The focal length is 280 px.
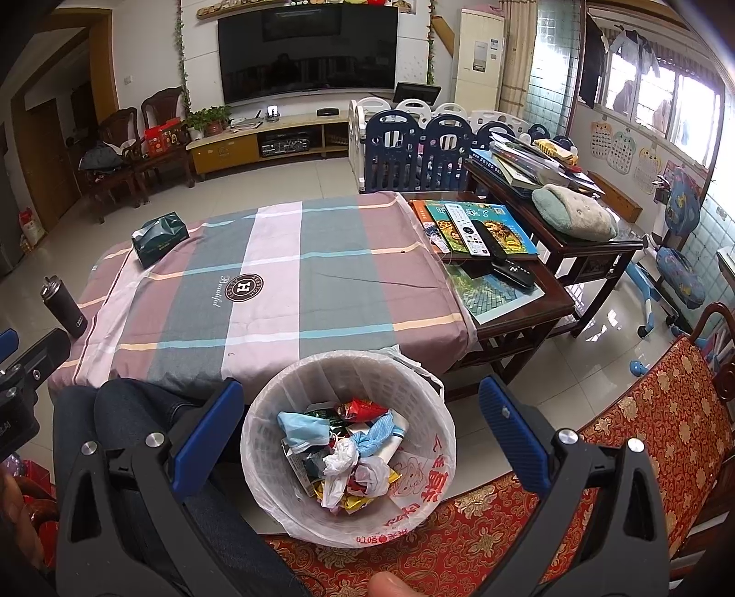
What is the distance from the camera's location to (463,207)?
0.725 metres

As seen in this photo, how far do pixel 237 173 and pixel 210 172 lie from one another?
0.294 meters

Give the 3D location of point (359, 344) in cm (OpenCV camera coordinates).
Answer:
(-0.8, 7.4, 44.7)

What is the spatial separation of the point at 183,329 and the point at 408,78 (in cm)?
301.4

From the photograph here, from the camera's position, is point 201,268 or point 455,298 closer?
point 455,298

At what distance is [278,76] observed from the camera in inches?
76.93

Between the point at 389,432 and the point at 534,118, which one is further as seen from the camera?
the point at 534,118

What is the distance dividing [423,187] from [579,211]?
1432 mm

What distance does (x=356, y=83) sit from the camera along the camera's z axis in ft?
7.153

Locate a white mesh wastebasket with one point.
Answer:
(349, 441)

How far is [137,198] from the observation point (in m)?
1.957

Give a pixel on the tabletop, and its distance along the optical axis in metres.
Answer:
(276, 285), 0.539 metres

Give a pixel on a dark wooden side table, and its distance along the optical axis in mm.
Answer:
(528, 317), 497 mm

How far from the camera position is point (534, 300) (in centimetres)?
52.5

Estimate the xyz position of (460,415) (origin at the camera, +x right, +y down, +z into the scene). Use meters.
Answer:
(0.309, 0.374, 0.808)

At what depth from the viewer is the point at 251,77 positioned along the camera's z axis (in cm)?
189.6

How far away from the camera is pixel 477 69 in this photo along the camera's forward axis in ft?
6.092

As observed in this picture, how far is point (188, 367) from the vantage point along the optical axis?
40.1 centimetres

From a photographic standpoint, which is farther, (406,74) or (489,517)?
(406,74)

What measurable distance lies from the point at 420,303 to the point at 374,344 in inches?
4.85
